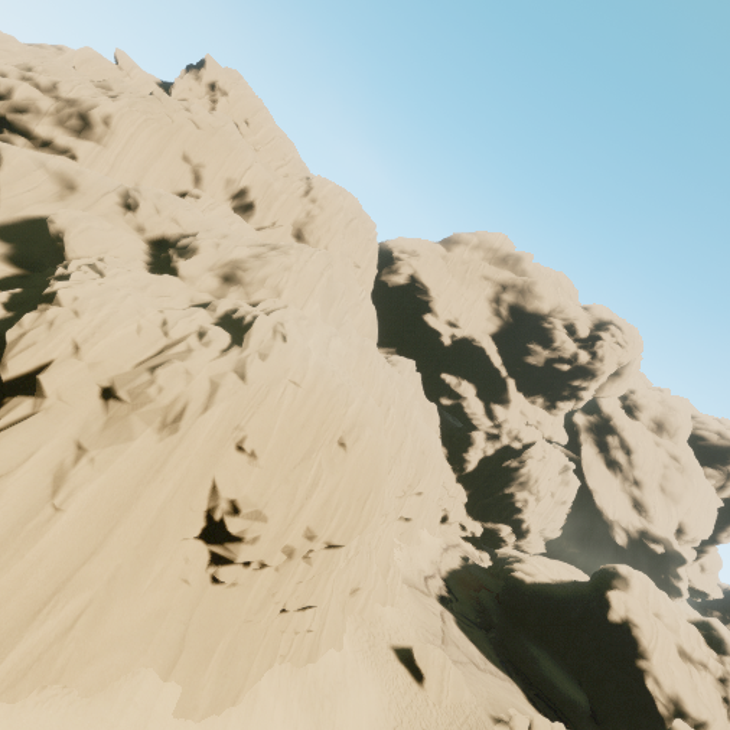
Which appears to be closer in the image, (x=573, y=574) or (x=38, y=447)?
(x=38, y=447)

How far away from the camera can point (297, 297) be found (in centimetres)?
2290

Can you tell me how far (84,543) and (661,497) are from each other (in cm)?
8248

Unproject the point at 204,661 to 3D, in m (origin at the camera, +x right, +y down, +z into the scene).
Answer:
(-4.60, 8.50, 12.64)

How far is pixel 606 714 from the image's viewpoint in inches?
1239

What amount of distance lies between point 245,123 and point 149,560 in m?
48.0

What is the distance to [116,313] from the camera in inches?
654

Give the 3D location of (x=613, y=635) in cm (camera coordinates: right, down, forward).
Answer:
(1825, 1984, 3224)

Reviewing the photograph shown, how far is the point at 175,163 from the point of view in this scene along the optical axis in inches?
1448

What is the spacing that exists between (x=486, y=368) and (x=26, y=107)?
53.4 m

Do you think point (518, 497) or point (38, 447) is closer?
point (38, 447)

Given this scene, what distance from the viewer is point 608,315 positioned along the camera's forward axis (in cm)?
6938

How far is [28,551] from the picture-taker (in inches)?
400

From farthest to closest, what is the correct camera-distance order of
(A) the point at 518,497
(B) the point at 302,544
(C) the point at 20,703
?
(A) the point at 518,497
(B) the point at 302,544
(C) the point at 20,703

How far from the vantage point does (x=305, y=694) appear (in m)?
17.0

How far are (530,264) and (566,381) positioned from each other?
854 inches

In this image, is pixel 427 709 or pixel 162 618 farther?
pixel 427 709

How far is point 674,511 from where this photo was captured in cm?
6978

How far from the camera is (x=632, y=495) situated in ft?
234

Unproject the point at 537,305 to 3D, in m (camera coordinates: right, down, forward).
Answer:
(25.56, -8.65, 68.94)

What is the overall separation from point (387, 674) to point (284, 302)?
1967 cm

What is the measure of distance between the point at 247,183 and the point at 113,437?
3237cm

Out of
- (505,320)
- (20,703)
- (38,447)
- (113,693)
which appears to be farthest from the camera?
(505,320)
